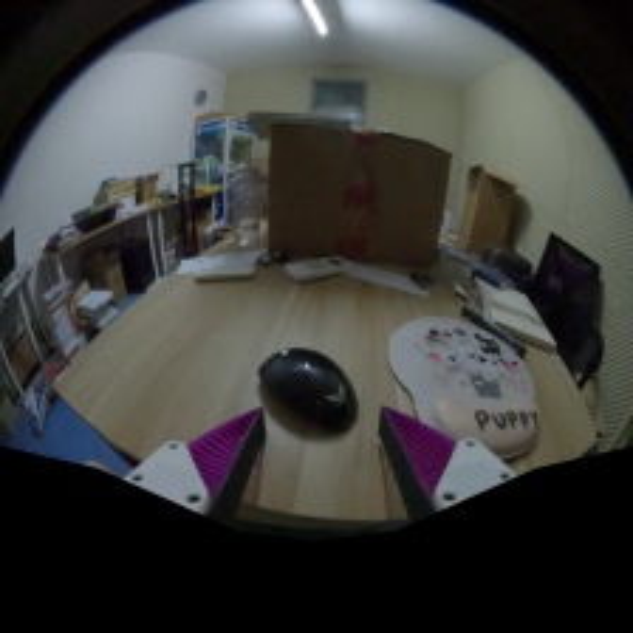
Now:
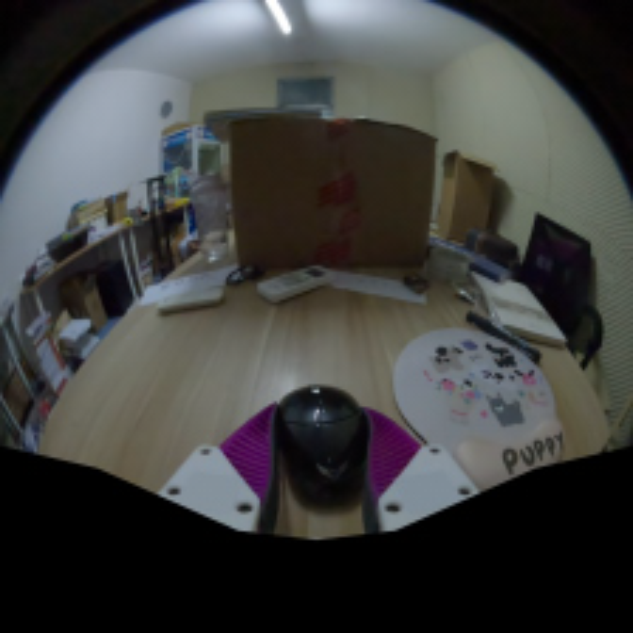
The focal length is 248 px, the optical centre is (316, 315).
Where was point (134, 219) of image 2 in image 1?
[162, 200]
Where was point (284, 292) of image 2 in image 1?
[307, 274]
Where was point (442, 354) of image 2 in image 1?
[433, 335]
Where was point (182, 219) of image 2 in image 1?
[210, 206]
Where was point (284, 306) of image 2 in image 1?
[305, 285]
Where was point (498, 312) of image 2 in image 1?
[492, 311]
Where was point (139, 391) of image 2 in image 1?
[176, 337]
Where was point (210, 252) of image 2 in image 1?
[242, 237]
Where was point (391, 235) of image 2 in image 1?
[404, 237]
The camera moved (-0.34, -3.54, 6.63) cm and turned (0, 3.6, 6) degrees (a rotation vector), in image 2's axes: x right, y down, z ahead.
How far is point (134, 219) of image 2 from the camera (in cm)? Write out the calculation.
Same point in image 1: (162, 200)
Lens distortion: too large to triangulate
Estimated depth ~ 172.4 cm
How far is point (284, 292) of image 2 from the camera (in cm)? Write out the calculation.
Same point in image 1: (307, 274)
Lens distortion: small
Without the rotation = (307, 274) rotated by (0, -3.6, -6) degrees = (287, 276)
Shift in y = 276 - 292 = -16 px
Pixels from centre = 276 - 315 = -39 px
Depth = (focal length * move down - pixels from centre * move ahead) / shift = (248 * (-3.54) - (-39) * 6.63) / (-16) = (-877.92 - (-258.57)) / (-16) = -619.35 / (-16) = 38.7 cm
